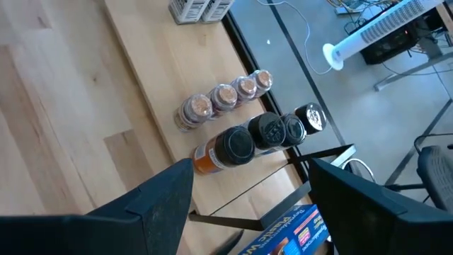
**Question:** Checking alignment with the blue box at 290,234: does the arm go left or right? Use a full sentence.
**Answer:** To bring the tool in line with the blue box at 290,234, nudge it right.

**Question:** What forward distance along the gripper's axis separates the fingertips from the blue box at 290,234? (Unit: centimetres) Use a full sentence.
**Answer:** The along-axis distance from the fingertips to the blue box at 290,234 works out to 19.1 centimetres.

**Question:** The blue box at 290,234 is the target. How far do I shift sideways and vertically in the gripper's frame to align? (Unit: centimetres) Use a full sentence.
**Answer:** Aligning the claw with the blue box at 290,234 in gripper coordinates takes 8.6 centimetres right and 23.5 centimetres down.

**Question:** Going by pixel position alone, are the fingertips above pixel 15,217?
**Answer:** Yes.

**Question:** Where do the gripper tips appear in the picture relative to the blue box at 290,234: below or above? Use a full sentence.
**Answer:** In the picture, the gripper tips are above the blue box at 290,234.

